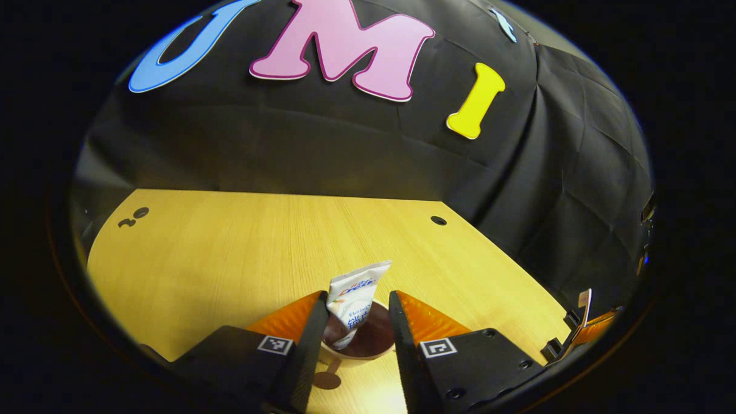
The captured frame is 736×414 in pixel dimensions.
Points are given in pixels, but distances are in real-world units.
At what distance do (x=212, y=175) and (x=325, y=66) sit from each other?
39.3cm

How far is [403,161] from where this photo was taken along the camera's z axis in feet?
1.720

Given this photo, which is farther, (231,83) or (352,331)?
(231,83)

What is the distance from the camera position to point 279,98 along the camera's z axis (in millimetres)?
312

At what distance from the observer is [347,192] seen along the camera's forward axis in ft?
1.799

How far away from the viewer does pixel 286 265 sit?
11.21 inches

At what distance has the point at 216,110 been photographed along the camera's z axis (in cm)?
26.8

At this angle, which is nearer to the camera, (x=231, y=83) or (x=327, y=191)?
(x=231, y=83)

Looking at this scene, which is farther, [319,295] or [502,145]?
[502,145]

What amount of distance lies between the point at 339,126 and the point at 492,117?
1.665 feet

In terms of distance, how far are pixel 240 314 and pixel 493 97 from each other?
2.763 feet

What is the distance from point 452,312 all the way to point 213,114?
635 millimetres

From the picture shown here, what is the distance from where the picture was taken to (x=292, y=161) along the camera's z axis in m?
0.430

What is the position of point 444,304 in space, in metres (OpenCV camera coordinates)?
(0.132, 0.189, 0.279)

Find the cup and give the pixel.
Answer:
(364, 343)

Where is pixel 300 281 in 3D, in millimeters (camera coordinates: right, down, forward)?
(-102, 129, 264)

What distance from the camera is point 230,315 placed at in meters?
0.166

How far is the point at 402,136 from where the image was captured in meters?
0.468
